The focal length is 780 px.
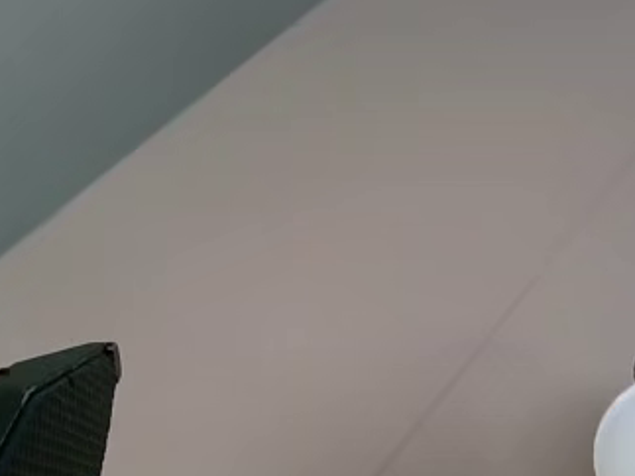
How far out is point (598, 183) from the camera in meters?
0.421

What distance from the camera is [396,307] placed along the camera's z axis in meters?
0.392

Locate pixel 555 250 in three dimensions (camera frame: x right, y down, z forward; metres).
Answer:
(0.118, 0.007, 0.390)

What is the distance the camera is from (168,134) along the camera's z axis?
2.086 feet

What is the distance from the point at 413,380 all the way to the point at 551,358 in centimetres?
6.1

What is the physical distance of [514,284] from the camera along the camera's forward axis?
38.1 cm

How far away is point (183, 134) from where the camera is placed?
623 mm

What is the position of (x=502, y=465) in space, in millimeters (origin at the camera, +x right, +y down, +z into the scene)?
(75, 92, 308)

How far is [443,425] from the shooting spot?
330mm

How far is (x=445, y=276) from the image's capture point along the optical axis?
0.400 meters

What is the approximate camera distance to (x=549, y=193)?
427 mm

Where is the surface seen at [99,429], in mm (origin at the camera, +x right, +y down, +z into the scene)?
(-27, 24, 93)

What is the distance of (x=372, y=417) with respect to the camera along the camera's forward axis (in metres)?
0.344
